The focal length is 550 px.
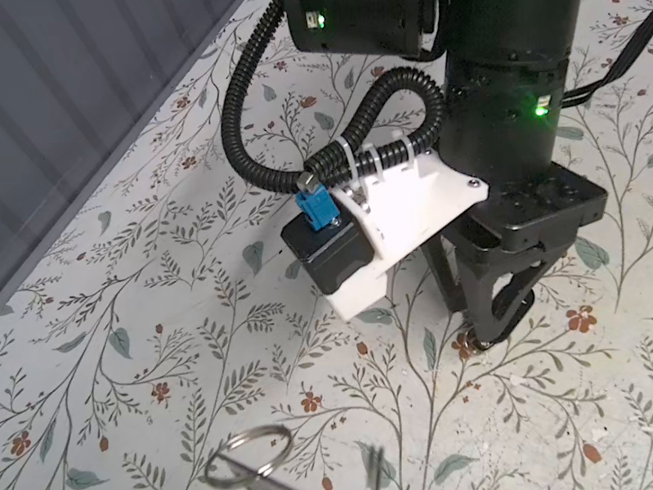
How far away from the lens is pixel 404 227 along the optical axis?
25.4 cm

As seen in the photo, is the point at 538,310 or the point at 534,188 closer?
the point at 534,188

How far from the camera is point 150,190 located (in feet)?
1.75

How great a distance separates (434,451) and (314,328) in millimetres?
118

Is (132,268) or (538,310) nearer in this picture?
(538,310)

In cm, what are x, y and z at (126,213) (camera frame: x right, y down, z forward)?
(-18.3, -2.7, 52.3)

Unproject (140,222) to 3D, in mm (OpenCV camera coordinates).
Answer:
(-165, -18, 510)

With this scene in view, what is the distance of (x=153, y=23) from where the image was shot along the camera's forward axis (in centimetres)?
63.3

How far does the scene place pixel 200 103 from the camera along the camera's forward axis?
0.59m

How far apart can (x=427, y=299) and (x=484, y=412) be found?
0.08 m

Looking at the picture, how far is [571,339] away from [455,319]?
7.3cm

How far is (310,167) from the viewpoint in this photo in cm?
24.4

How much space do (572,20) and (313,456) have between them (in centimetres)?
26.4

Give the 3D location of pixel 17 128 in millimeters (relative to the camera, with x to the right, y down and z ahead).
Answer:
(-281, -99, 526)

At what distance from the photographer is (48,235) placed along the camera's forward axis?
545mm

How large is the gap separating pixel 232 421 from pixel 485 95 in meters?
0.25

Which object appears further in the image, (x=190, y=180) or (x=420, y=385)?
(x=190, y=180)

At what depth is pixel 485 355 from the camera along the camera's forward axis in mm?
345

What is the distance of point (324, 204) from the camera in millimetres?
245

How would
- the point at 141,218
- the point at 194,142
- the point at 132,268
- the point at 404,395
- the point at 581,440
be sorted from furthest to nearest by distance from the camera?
the point at 194,142, the point at 141,218, the point at 132,268, the point at 404,395, the point at 581,440

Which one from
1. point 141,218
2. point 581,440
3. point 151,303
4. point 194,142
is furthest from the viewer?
point 194,142

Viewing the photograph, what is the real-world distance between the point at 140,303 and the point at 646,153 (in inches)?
16.04

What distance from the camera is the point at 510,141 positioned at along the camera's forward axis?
0.25 meters
